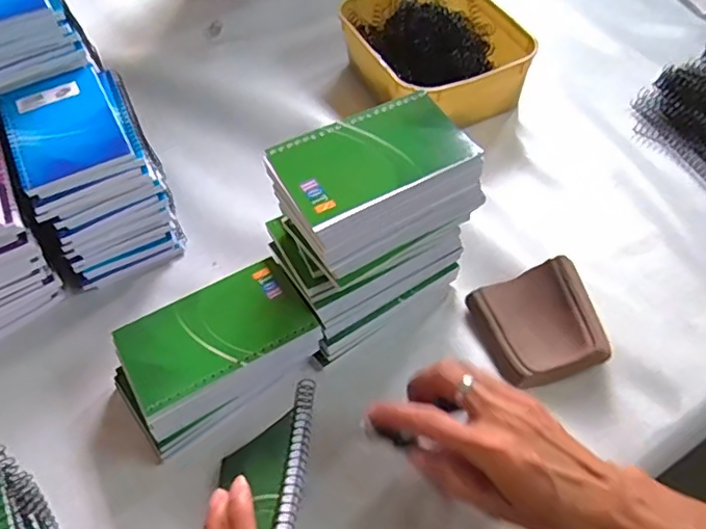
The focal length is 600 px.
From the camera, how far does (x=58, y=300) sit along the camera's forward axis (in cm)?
52.2

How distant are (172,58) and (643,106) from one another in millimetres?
537

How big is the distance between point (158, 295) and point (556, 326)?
333mm

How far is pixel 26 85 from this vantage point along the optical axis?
522 millimetres

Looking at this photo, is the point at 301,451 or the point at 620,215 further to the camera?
the point at 620,215

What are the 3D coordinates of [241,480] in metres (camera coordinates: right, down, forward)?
(-0.061, 0.118, 0.326)

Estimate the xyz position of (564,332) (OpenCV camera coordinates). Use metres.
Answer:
(0.159, 0.051, 0.442)

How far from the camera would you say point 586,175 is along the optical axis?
0.594 m

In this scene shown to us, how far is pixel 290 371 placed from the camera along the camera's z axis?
46.4 cm

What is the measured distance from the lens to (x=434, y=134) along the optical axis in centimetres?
41.7

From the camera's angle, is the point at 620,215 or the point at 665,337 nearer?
the point at 665,337

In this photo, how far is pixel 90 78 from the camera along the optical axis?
1.729 ft

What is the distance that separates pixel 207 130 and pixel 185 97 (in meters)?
0.059

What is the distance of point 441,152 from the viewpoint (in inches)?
15.99

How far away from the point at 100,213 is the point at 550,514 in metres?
0.396

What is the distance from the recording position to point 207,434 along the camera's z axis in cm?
44.0

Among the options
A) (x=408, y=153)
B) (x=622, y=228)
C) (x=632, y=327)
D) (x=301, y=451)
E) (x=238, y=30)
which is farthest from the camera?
(x=238, y=30)

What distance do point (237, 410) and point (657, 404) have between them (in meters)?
0.309

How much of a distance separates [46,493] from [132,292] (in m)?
0.174

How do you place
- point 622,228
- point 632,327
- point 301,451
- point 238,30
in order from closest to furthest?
1. point 301,451
2. point 632,327
3. point 622,228
4. point 238,30

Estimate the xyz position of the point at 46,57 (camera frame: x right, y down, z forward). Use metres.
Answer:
(-0.262, -0.177, 0.520)

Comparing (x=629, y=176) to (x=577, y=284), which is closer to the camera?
(x=577, y=284)

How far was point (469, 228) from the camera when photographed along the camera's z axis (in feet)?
1.740
